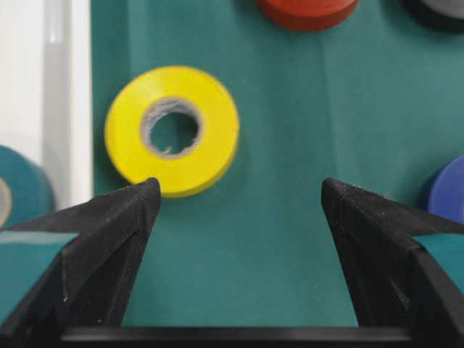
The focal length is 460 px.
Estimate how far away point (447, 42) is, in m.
0.28
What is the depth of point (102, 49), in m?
0.29
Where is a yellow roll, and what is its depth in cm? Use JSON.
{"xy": [167, 90], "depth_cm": 26.2}
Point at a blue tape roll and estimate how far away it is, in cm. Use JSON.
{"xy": [26, 197], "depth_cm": 24.3}
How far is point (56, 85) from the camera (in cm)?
28.0
